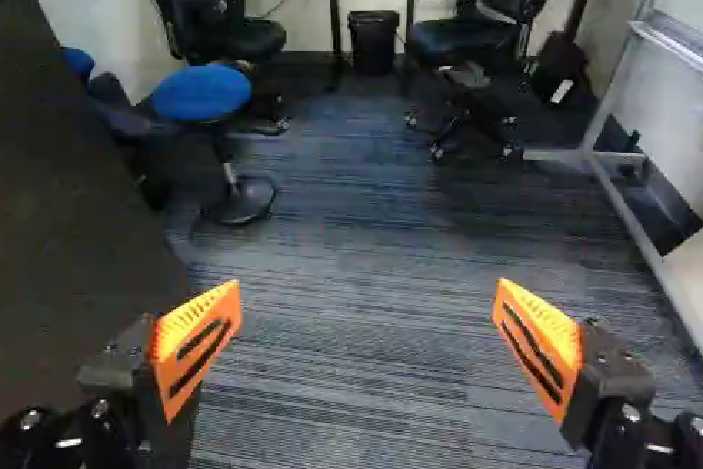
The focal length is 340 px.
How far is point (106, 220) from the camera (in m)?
0.682
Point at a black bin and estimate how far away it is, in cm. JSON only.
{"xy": [373, 29], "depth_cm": 239.3}
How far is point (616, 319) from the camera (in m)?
1.050
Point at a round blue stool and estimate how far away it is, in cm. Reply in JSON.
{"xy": [199, 96], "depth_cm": 109.8}
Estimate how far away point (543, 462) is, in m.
0.795
